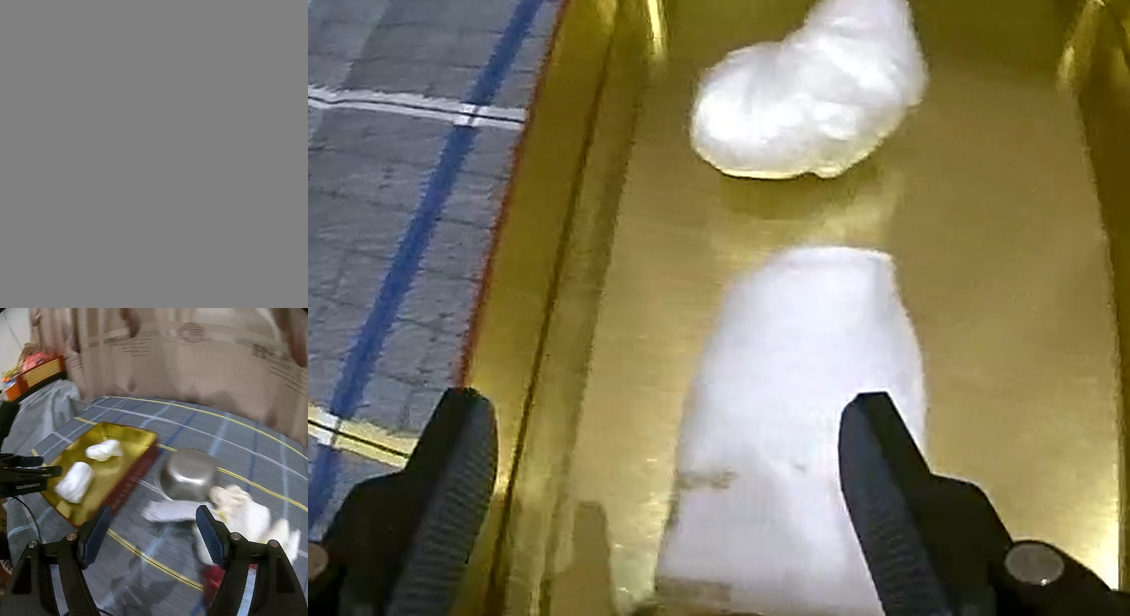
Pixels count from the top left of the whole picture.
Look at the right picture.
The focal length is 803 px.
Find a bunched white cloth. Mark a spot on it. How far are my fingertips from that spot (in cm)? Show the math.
Where the fingertips would meet: at (664, 398), depth ≈ 13.1 cm
Bunched white cloth: at (811, 99), depth ≈ 20.0 cm
Forward = object depth - fingertip depth = 20.0 - 13.1 = 6.9 cm
Right of the fingertips ≈ 3.7 cm
Down from the fingertips ≈ -5.7 cm
Distance = √(forward² + right² + down²) = √(6.9² + 3.7² + (-5.7)²) = 9.7 cm
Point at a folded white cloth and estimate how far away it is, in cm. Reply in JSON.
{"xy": [797, 427], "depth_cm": 15.7}
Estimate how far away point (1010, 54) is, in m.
0.242
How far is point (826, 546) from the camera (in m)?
0.144
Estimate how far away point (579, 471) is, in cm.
19.1
